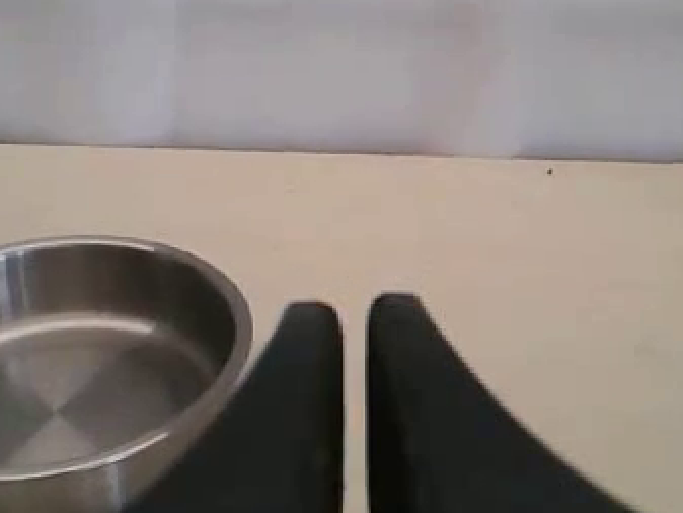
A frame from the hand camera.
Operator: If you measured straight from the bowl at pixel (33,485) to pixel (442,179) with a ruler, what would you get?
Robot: 40.3 cm.
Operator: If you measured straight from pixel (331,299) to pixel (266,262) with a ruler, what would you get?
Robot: 5.5 cm.
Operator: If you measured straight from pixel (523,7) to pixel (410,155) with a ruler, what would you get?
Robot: 13.9 cm.
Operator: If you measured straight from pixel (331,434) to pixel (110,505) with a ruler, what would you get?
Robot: 33.0 cm.
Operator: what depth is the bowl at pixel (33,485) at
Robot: 37.7 cm.
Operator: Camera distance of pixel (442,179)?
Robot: 70.8 cm.
